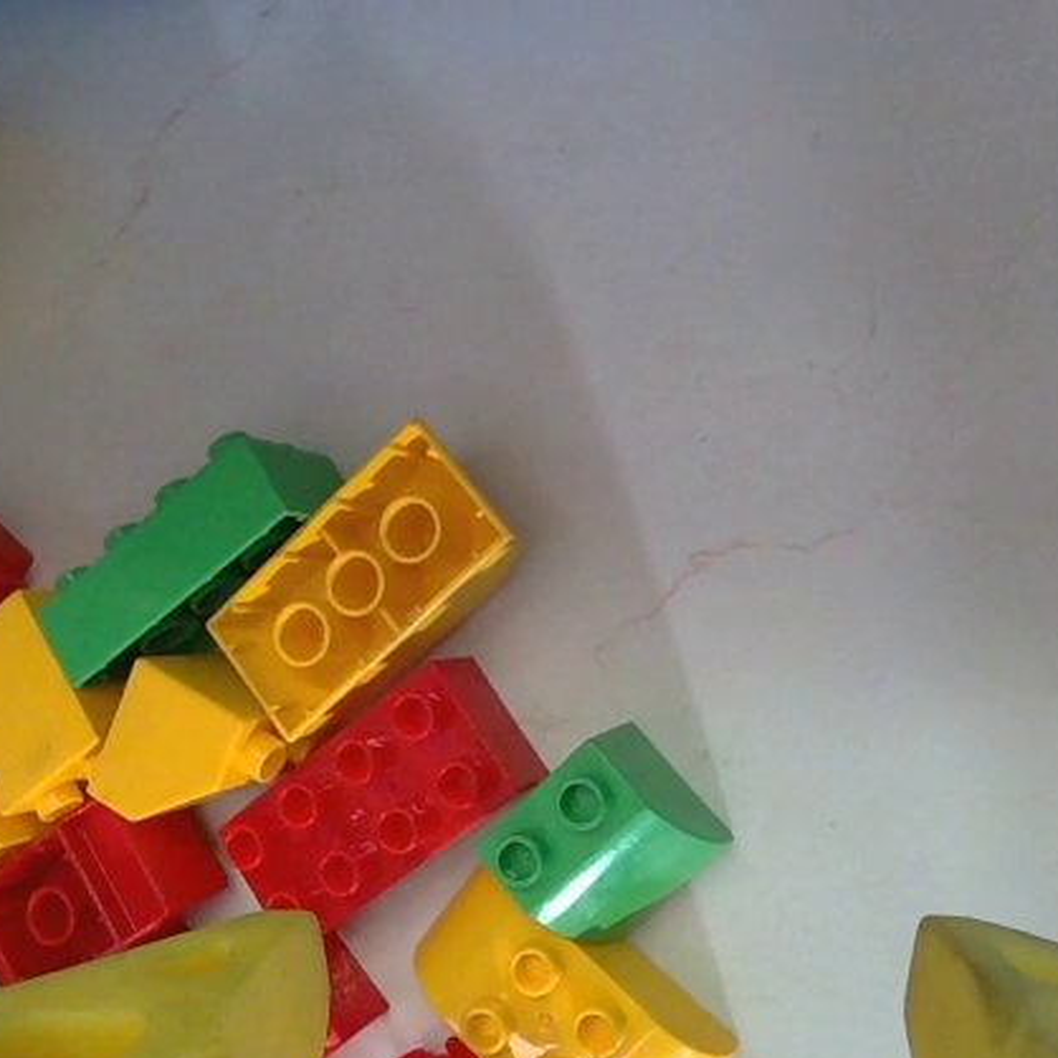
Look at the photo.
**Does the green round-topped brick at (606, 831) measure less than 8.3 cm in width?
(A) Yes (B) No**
(A) Yes

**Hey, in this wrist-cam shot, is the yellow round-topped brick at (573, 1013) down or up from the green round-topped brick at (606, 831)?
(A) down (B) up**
(A) down

